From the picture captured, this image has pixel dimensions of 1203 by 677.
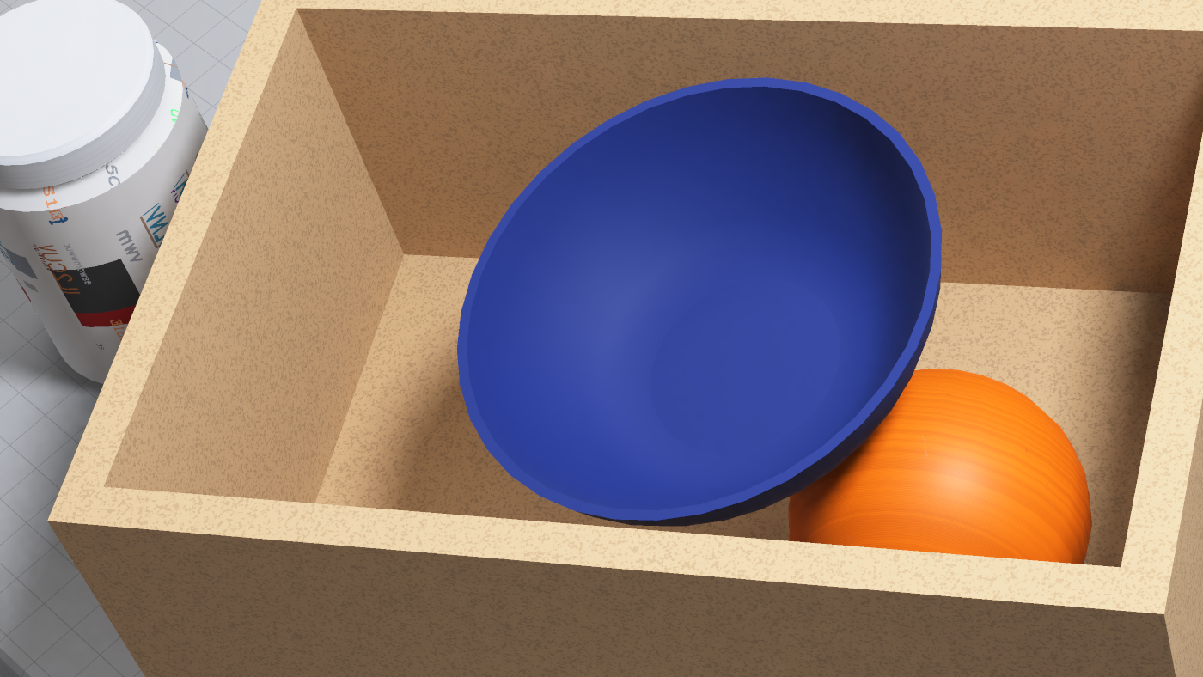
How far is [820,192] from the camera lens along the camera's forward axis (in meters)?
0.93

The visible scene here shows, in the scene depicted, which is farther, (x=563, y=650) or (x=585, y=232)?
(x=585, y=232)

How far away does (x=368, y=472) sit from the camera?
1026 millimetres

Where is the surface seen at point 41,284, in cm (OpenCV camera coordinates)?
(-17.4, -1.7, 103.3)

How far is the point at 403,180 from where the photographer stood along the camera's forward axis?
41.23 inches

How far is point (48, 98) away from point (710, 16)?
0.673ft

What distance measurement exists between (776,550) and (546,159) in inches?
9.00

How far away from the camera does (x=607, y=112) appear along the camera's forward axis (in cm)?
99.4

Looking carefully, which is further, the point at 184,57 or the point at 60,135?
the point at 184,57

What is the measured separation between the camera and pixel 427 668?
90.3 centimetres

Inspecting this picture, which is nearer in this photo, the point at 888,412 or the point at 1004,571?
the point at 1004,571

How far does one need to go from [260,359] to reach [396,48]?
0.10 m

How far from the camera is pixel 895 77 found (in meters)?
0.95

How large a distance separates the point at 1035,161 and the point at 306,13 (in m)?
0.22

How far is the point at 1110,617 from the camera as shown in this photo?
79.7 cm

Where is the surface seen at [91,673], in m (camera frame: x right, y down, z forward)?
(-0.155, 0.102, 1.007)

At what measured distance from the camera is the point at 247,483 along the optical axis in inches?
38.48
